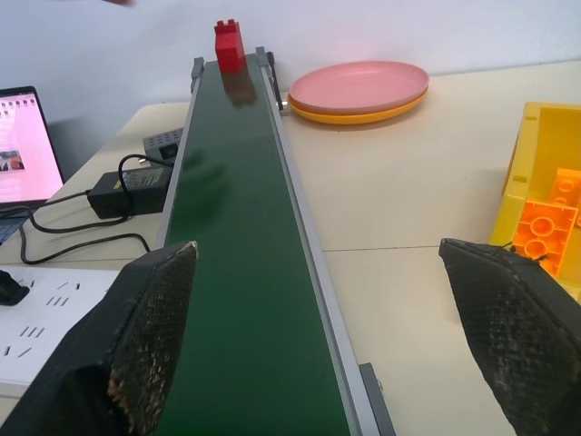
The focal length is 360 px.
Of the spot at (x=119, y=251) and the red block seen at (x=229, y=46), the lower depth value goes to the spot at (x=119, y=251).
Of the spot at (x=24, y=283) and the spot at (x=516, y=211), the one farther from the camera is the spot at (x=24, y=283).
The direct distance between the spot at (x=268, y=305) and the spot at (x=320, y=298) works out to 2.6 cm.
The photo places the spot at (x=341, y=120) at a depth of 46.3 cm.
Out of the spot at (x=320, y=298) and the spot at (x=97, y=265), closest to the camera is the spot at (x=320, y=298).
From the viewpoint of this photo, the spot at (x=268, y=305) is 17.5 cm away.
